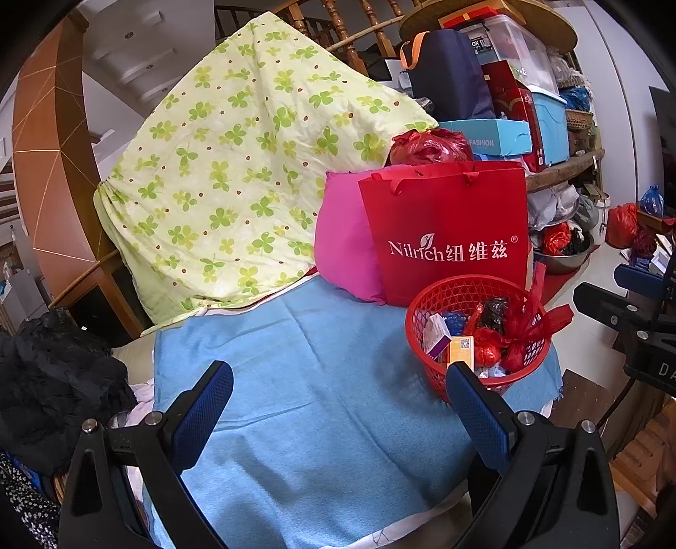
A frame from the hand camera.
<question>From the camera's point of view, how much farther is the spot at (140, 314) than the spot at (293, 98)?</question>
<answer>7.9 in, approximately.</answer>
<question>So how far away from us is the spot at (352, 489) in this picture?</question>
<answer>Approximately 11.8 in.</answer>
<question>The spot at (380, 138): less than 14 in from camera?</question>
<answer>No.</answer>
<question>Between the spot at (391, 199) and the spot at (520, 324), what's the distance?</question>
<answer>approx 12.6 in</answer>
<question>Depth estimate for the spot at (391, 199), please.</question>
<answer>Estimated at 18.3 in.</answer>
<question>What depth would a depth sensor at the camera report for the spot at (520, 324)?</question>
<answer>Approximately 13.1 in.</answer>
